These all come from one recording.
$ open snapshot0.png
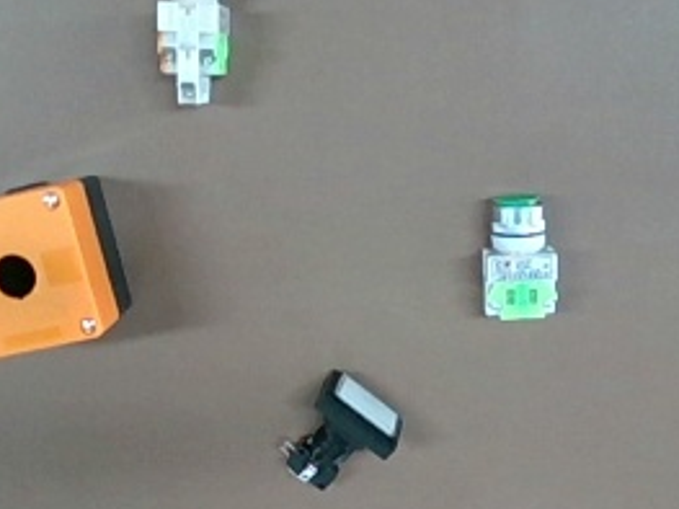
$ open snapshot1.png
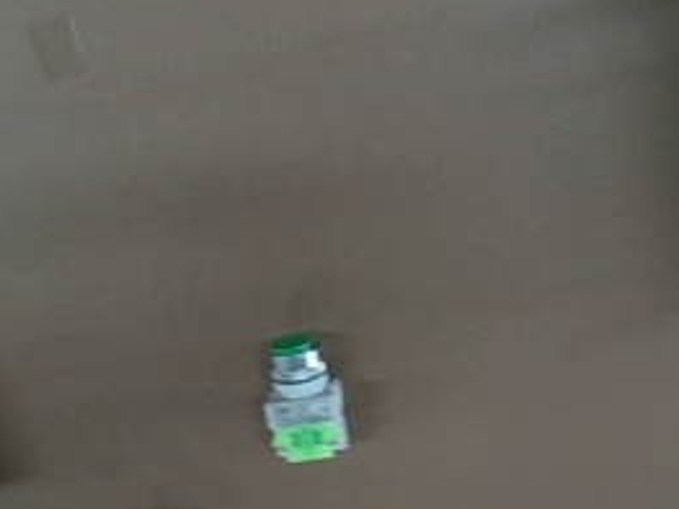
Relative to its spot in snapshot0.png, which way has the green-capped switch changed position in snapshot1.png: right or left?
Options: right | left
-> left
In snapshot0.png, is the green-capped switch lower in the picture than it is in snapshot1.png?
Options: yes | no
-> no
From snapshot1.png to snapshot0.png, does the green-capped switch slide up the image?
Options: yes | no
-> yes
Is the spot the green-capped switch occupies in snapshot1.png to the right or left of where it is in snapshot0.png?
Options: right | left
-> left
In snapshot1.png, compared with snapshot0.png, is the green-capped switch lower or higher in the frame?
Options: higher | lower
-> lower
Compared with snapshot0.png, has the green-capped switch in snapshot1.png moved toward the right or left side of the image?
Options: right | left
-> left
